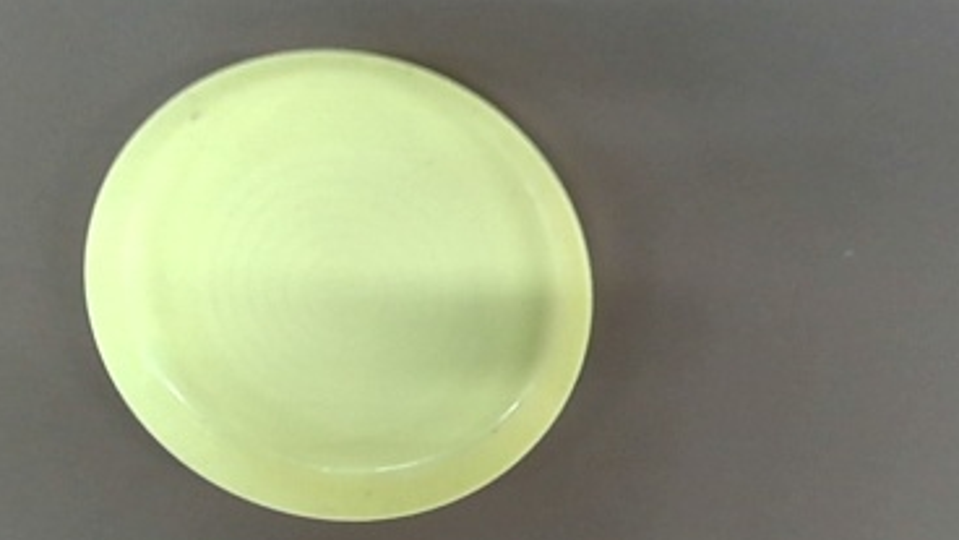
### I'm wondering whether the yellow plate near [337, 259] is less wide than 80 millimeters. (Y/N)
N.

